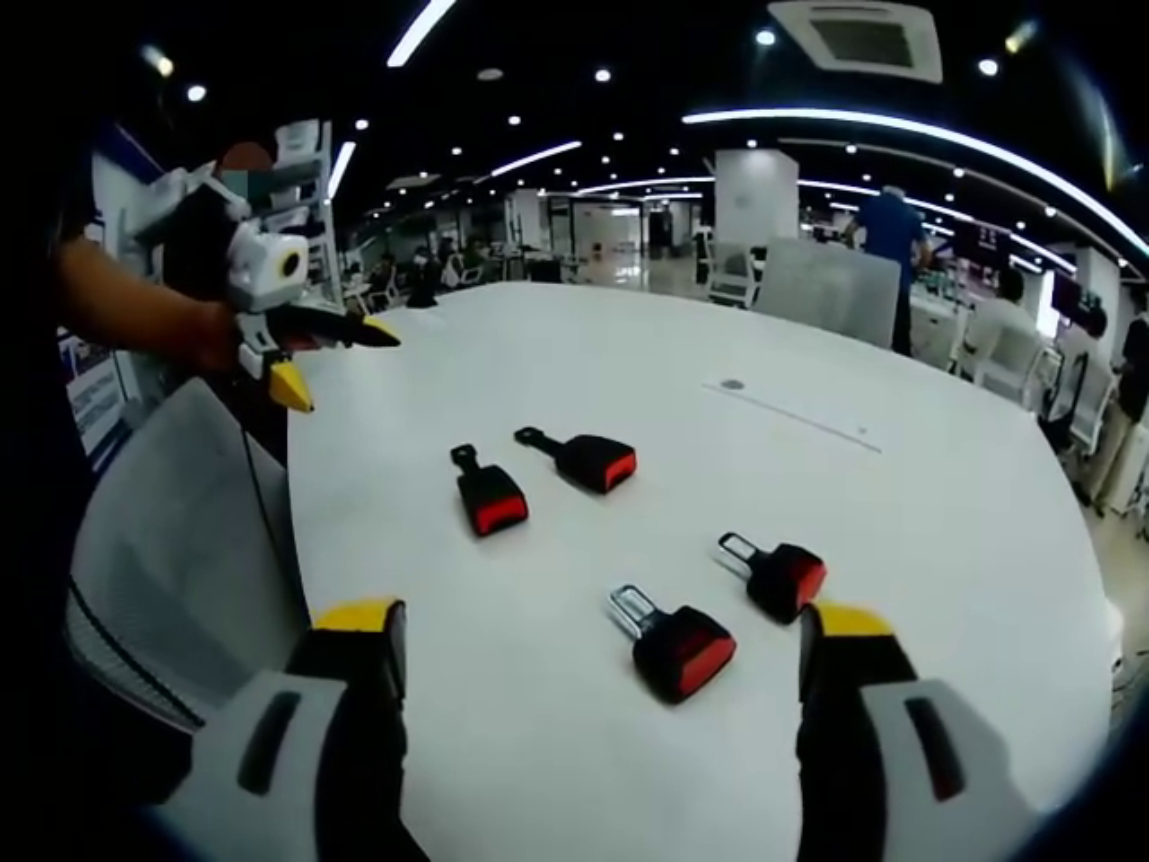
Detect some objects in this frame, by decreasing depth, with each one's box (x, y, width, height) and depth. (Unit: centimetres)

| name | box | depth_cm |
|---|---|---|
| white mesh chair | [440, 253, 23, 36] | 543.4 |
| white mesh chair | [366, 266, 33, 46] | 430.3 |
| white mesh chair | [707, 242, 51, 65] | 307.1 |
| white mesh chair | [752, 239, 147, 109] | 88.4 |
| black seat belt buckle | [513, 426, 124, 68] | 33.4 |
| black seat belt buckle | [451, 444, 79, 93] | 29.6 |
| black seat belt buckle | [718, 532, 108, 93] | 21.2 |
| black seat belt buckle | [609, 584, 127, 120] | 17.7 |

